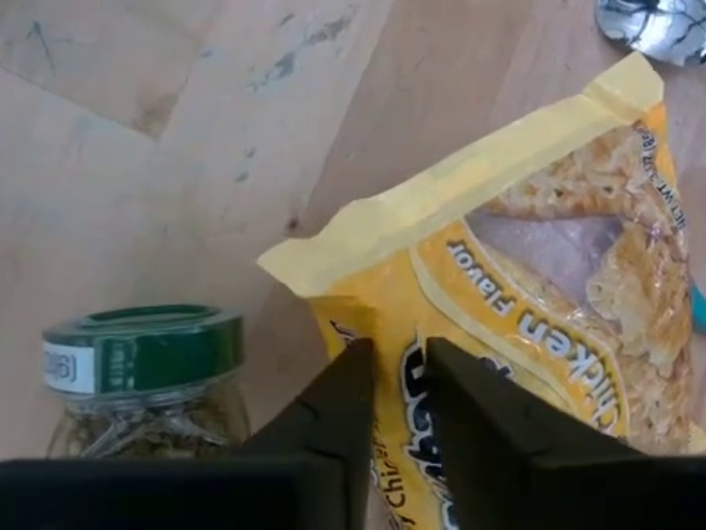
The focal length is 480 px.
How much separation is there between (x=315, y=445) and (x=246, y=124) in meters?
0.11

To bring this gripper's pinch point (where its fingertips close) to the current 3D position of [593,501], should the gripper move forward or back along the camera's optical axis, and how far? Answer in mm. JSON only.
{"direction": "back", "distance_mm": 67}

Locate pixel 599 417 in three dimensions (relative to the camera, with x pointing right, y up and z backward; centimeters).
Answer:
(6.1, -3.8, -11.7)

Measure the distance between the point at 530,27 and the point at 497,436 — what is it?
6.38 inches

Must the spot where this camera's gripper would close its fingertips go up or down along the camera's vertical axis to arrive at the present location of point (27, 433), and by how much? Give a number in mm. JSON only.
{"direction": "down", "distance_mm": 24}

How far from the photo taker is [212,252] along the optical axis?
0.14 metres

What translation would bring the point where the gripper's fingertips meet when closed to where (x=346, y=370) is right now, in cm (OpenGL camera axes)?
(-1.1, 0.1, 2.4)

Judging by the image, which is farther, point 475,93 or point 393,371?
point 475,93

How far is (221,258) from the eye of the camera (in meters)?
0.14

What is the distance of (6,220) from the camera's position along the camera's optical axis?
12.2 centimetres

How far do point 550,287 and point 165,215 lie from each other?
0.11m

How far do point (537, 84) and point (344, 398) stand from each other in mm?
150

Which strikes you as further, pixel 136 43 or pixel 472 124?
pixel 472 124

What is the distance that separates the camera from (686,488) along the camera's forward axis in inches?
1.35

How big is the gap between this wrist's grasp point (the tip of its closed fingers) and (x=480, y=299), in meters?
0.03

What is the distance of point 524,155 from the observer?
0.403 feet

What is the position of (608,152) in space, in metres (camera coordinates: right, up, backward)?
(0.065, 0.029, -0.121)

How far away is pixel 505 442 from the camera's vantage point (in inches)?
2.41

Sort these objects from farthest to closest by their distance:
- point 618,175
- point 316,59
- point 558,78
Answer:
point 558,78
point 316,59
point 618,175

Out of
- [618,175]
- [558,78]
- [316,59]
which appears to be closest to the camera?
[618,175]

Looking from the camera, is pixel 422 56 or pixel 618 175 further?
pixel 422 56

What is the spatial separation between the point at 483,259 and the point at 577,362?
0.110 ft

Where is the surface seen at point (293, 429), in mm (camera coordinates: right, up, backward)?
(-8, -22, -64)

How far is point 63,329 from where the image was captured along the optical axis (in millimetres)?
101

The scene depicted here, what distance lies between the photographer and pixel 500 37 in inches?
6.68

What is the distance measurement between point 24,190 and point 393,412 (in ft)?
0.36

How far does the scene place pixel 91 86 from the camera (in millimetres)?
128
